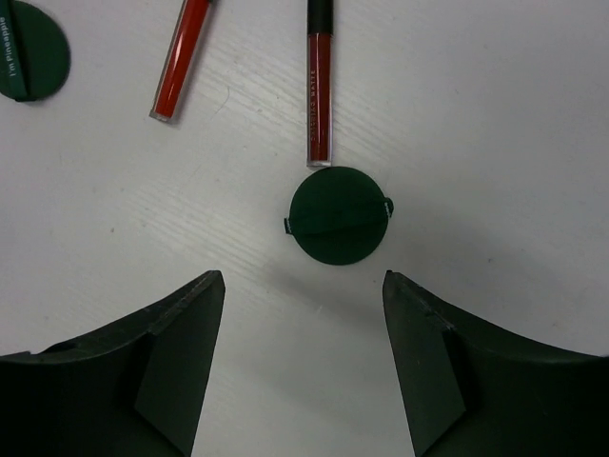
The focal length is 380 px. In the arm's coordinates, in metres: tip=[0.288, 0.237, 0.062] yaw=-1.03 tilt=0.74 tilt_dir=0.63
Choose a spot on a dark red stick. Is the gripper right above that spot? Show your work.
Dark red stick: at (319, 86)
Spot straight below the gripper: (311, 252)
Gap right in the image ≈ 0.005 m
Gap up in the image ≈ 0.086 m
Image right, in the arm's axes = (cos(yaw), sin(yaw)) = (cos(-1.03), sin(-1.03)) = (0.515, -0.857)
Image up, in the arm's axes = (-sin(yaw), cos(yaw)) = (0.857, 0.515)
Move = gap right × image right + gap up × image up = 0.005 × (0.515, -0.857) + 0.086 × (0.857, 0.515) = (0.076, 0.040) m
Goal = tip + move = (0.288, 0.237) + (0.076, 0.040) = (0.364, 0.277) m
Distance to move = √(0.076² + 0.040²) = 0.086 m
Lined up (within 0.02 m)? 0.086 ≥ 0.02, so no
